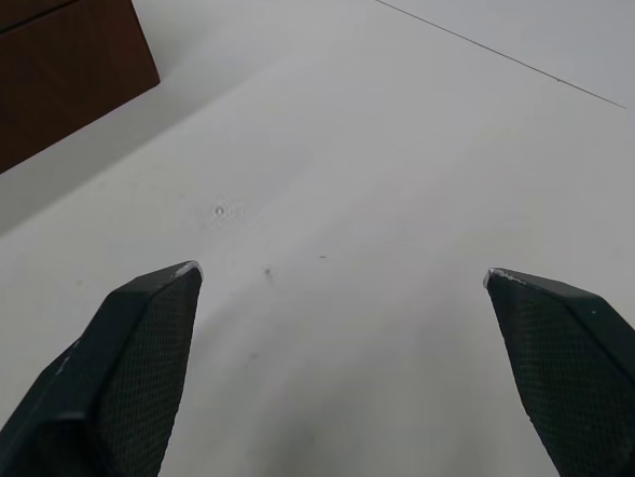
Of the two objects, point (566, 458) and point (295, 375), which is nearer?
point (566, 458)

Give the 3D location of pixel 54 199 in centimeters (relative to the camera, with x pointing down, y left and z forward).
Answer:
(-1.6, 10.8, 17.0)

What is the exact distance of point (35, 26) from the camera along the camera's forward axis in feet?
0.531

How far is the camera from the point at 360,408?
0.116 meters

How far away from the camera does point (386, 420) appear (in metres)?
0.113

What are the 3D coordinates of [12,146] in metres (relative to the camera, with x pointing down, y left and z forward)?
(-0.040, 0.132, 0.179)

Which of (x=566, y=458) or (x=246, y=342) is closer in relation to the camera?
(x=566, y=458)

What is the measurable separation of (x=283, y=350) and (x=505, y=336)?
0.064 metres

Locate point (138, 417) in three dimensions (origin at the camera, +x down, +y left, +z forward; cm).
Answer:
(2.8, 2.8, 6.4)

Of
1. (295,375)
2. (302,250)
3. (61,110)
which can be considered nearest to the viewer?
(295,375)

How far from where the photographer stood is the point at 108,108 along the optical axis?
8.01 inches

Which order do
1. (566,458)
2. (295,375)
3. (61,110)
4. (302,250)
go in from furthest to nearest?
1. (61,110)
2. (302,250)
3. (295,375)
4. (566,458)

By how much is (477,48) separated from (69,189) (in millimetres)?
209

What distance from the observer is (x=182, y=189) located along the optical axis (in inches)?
6.76

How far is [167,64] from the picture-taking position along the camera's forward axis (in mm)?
222

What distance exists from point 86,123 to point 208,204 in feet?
0.283

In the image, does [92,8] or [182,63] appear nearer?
[92,8]

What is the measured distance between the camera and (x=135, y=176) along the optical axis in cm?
17.7

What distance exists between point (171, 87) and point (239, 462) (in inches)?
7.06

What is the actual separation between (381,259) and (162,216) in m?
0.086

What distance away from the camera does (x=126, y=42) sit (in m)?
0.192

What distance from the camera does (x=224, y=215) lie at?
0.163 metres

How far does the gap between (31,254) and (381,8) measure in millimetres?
222
